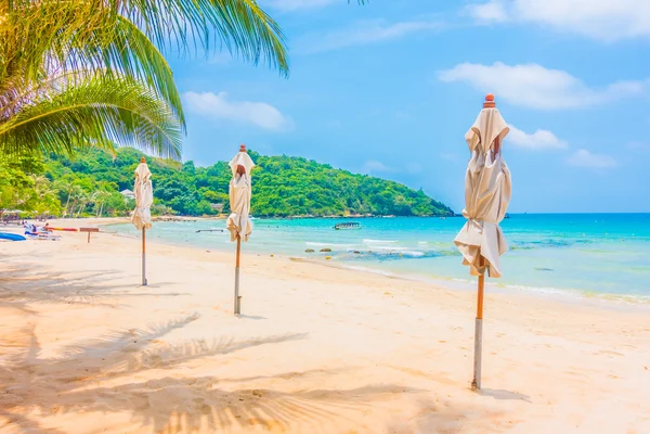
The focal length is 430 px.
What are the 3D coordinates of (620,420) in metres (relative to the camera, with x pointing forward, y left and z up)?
(3.13, -2.13, -1.47)

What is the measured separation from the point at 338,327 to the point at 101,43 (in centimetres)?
398

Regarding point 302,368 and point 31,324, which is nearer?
point 302,368

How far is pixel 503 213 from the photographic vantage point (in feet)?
10.6

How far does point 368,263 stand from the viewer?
1850cm

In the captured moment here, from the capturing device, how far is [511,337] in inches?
222

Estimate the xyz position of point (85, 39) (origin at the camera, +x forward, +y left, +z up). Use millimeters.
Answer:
(3037, 1683, 1242)

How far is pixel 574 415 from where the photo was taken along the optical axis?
10.4 feet

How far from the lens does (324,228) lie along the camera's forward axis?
56344mm

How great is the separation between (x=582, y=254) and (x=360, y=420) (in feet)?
83.1

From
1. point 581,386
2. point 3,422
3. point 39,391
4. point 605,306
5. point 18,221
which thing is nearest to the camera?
point 3,422

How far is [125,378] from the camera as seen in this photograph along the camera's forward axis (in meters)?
3.37

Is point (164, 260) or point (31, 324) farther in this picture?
point (164, 260)

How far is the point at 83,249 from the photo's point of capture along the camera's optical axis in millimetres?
15734

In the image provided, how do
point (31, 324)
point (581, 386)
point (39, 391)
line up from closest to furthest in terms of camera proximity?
point (39, 391)
point (581, 386)
point (31, 324)

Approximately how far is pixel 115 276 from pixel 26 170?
7.17 meters

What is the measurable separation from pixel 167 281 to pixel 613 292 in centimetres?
1173

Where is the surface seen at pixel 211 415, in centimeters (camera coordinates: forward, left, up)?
(282, 74, -129)

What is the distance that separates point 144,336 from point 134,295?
253 cm

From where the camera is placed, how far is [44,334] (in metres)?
4.48

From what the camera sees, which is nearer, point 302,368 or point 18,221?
point 302,368

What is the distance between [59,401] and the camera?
286cm

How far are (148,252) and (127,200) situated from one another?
2377 inches
